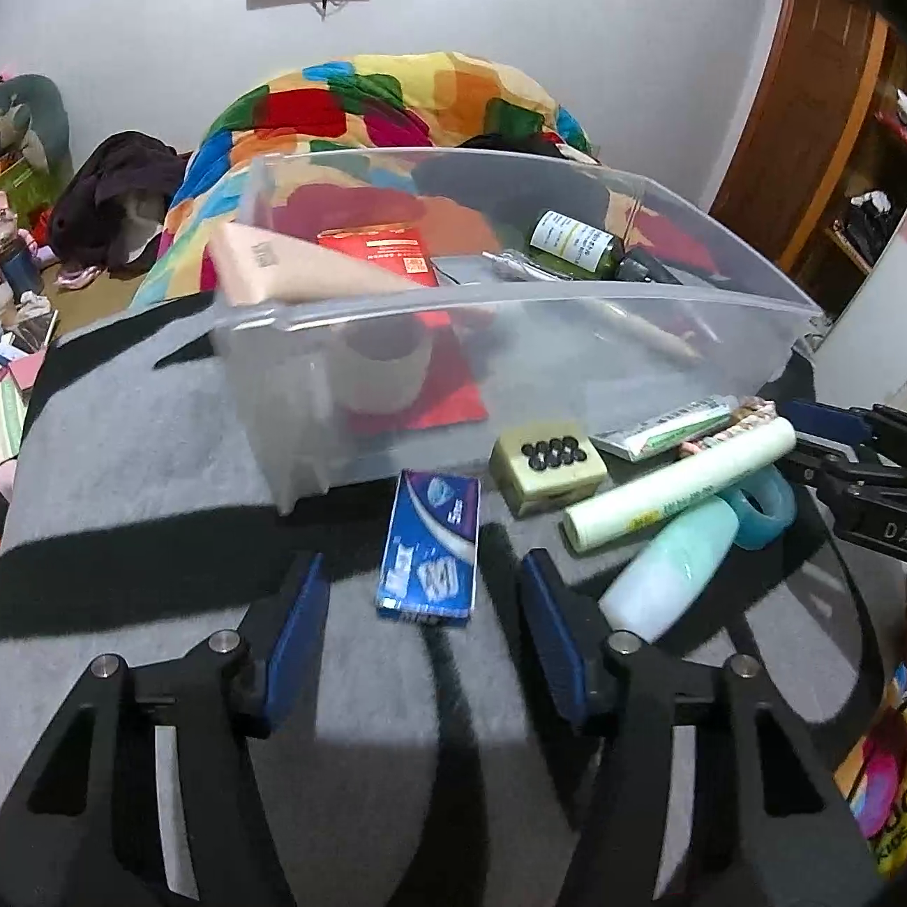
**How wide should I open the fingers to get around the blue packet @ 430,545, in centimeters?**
2.7 centimeters

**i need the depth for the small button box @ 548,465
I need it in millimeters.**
136 millimeters

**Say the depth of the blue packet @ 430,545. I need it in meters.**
0.125 meters

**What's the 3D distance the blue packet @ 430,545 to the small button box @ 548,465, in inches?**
1.8 inches

